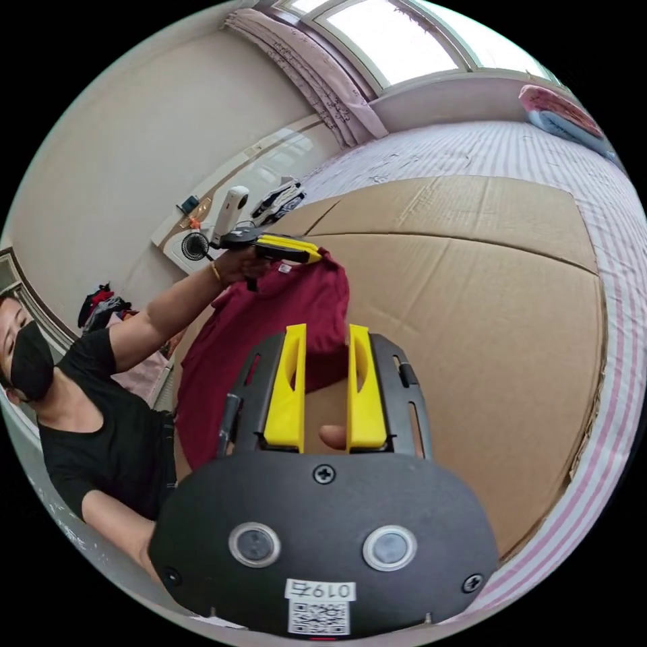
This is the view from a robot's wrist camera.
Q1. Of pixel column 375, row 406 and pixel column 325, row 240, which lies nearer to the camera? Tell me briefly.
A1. The closer one is pixel column 375, row 406.

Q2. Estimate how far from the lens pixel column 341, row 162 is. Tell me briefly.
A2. 1027 mm, roughly.

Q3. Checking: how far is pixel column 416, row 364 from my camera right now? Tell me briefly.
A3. Around 152 mm.

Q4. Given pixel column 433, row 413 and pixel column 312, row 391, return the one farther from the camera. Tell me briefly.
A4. My answer is pixel column 312, row 391.

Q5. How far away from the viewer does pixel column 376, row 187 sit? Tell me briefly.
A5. Around 418 mm.

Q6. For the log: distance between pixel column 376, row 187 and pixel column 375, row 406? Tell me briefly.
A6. Somewhere around 553 mm.

